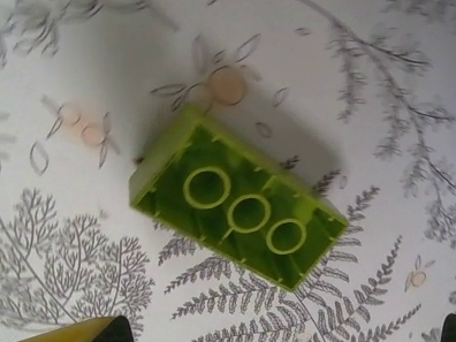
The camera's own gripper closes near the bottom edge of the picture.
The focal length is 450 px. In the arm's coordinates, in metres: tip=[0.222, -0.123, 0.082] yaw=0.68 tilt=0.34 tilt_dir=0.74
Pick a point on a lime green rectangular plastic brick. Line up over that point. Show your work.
Lime green rectangular plastic brick: pixel (200, 182)
Going straight down, the gripper lands at: (229, 219)
Error right in the picture: about -0.007 m
Error up in the picture: about 0.012 m
Picture right, in the arm's axes = (cos(yaw), sin(yaw)) = (cos(0.68), sin(0.68)) = (0.778, 0.629)
Picture up, in the arm's axes = (-sin(yaw), cos(yaw)) = (-0.629, 0.778)
Move = error right * picture right + error up * picture up = -0.007 * (0.778, 0.629) + 0.012 * (-0.629, 0.778) = (-0.013, 0.005) m
Goal = tip + move = (0.222, -0.123) + (-0.013, 0.005) = (0.209, -0.118) m
Distance to move = sqrt((-0.013)^2 + 0.005^2) = 0.014 m
Already lined up (within 0.02 m)? 0.014 < 0.02, so yes
